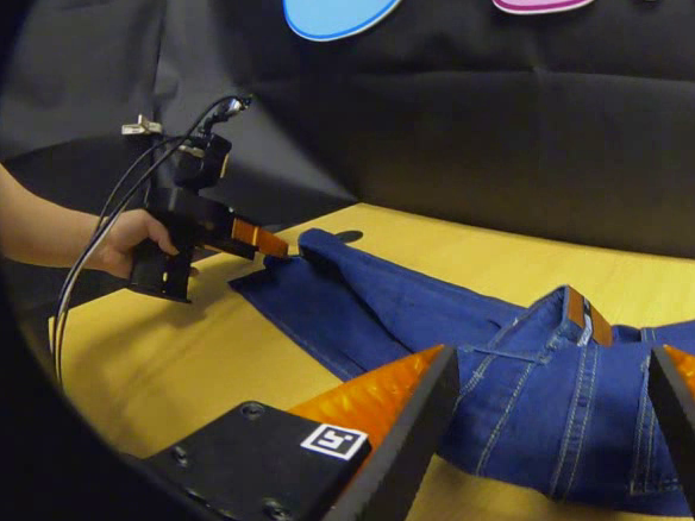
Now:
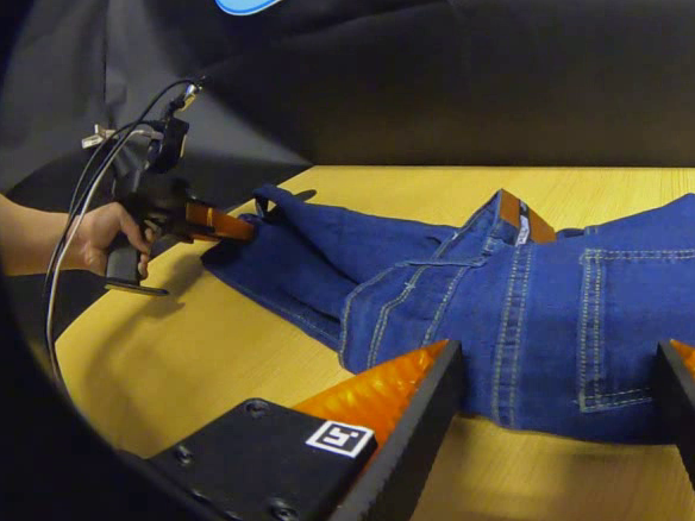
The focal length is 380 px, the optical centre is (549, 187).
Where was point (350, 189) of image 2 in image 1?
[399, 238]
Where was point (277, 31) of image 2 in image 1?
[348, 65]
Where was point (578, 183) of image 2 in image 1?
[635, 272]
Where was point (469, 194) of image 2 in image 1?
[524, 268]
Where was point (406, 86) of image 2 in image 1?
[475, 147]
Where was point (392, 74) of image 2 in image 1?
[462, 133]
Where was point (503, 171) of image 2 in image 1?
[560, 247]
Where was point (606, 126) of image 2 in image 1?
[671, 218]
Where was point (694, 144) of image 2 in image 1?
out of view
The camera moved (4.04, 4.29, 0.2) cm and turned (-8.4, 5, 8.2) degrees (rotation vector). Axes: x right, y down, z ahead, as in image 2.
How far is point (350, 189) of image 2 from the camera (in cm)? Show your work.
Match in image 1: (399, 238)
Lens distortion: too large to triangulate
Depth by eye ≈ 54.4 cm
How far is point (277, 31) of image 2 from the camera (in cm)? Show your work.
Match in image 1: (348, 65)
Lens distortion: too large to triangulate
Depth by eye ≈ 43.8 cm
